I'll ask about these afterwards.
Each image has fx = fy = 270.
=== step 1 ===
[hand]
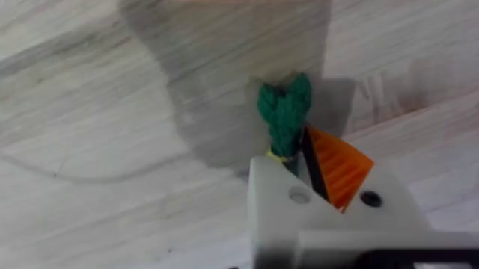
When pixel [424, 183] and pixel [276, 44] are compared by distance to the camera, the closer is pixel [276, 44].
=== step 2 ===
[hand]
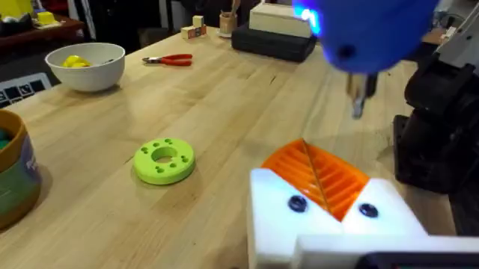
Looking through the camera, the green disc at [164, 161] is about 419 mm away.
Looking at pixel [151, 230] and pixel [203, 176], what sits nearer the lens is pixel [151, 230].
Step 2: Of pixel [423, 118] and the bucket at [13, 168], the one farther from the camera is pixel [423, 118].
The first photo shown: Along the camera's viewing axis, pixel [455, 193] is 271 mm out.
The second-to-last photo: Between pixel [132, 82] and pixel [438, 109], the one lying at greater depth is pixel [438, 109].
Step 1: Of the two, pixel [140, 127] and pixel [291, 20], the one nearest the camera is pixel [291, 20].
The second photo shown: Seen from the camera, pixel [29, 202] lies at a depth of 333 mm.
